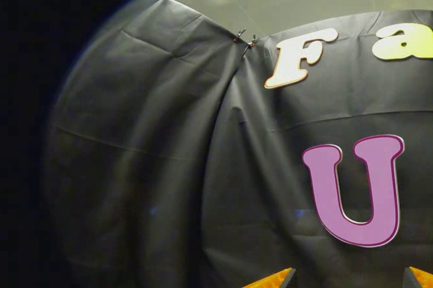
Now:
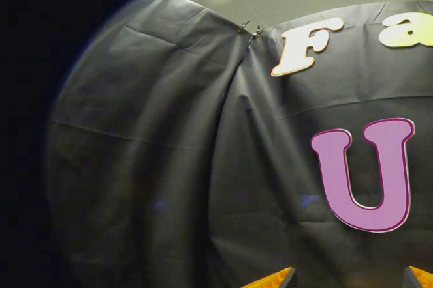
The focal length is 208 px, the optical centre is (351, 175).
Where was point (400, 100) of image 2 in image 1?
[391, 115]
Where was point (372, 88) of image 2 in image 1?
[364, 103]
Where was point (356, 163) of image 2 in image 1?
[347, 179]
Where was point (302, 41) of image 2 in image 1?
[296, 52]
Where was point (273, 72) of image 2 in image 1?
[266, 84]
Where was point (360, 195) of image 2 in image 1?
[350, 211]
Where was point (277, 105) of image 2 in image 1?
[270, 118]
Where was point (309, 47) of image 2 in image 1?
[303, 59]
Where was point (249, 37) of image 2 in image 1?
[245, 46]
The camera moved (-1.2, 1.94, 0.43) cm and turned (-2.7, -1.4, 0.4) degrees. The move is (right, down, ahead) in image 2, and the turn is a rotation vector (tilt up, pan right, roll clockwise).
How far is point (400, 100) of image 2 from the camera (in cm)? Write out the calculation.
In image 1: (391, 115)
Lens distortion: too large to triangulate
Estimated depth: about 52.3 cm
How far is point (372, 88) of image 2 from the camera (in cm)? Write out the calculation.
In image 1: (364, 103)
Lens distortion: too large to triangulate
Estimated depth: about 55.7 cm
